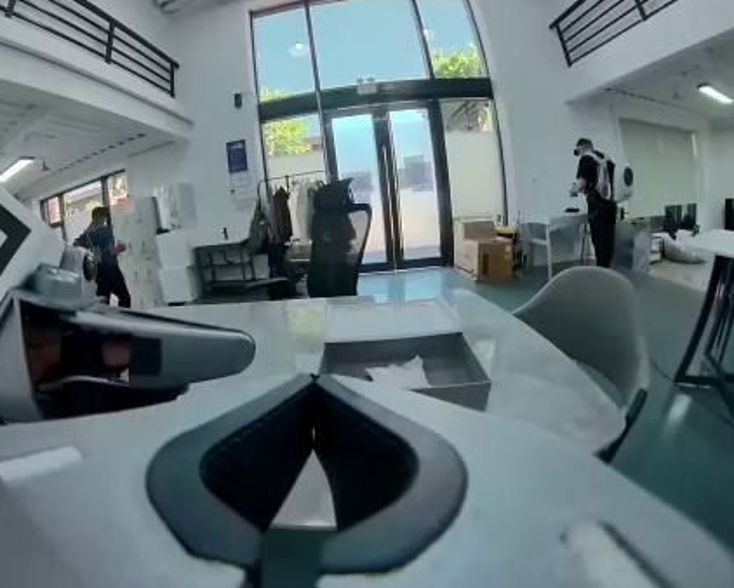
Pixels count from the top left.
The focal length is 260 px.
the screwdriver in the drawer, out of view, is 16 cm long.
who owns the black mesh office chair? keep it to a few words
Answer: can't tell from the photo
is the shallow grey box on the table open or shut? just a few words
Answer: it's open
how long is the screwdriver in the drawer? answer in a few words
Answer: 16 cm
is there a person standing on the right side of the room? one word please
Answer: yes
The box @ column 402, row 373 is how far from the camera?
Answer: Approximately 0.43 m.
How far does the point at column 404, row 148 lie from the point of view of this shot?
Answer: Approximately 3.26 m.
